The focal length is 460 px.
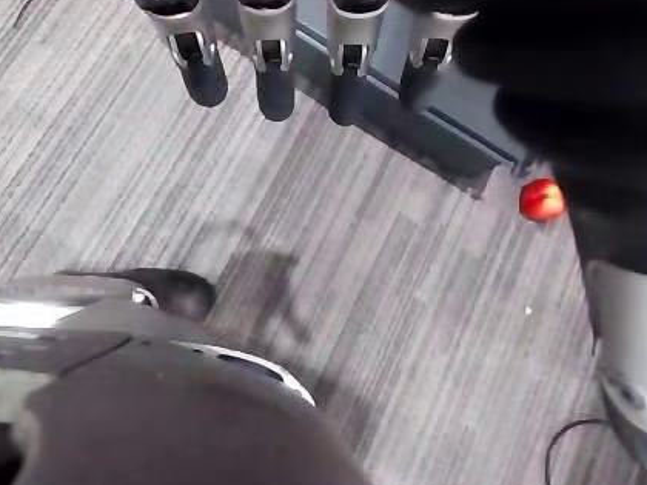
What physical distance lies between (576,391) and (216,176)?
0.621 meters

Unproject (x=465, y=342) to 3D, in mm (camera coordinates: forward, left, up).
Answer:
(681, -207, -144)

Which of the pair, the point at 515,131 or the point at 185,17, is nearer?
the point at 515,131

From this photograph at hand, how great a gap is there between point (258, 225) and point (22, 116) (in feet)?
0.986

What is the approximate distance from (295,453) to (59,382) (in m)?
0.082

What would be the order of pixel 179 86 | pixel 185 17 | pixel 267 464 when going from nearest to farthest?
pixel 185 17, pixel 267 464, pixel 179 86

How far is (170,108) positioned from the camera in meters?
0.579

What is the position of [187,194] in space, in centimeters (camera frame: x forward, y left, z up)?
(60.1, 17.5, 6.2)

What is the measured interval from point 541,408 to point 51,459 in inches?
28.44

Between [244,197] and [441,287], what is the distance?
0.311 metres

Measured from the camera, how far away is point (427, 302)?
0.673 m

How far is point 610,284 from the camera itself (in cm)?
8.7

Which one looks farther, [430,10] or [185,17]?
[185,17]

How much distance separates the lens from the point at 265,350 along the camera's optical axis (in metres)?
0.612

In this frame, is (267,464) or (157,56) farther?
(157,56)

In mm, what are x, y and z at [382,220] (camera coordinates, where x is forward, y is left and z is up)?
(671, -86, 32)

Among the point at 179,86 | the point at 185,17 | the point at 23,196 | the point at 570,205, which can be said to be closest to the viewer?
the point at 570,205

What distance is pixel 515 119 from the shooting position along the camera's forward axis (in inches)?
3.03

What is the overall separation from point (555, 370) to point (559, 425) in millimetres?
79

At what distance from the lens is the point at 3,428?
12.7 cm

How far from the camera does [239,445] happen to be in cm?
14.9

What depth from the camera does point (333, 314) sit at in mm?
639

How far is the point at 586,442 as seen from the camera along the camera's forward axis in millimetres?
707
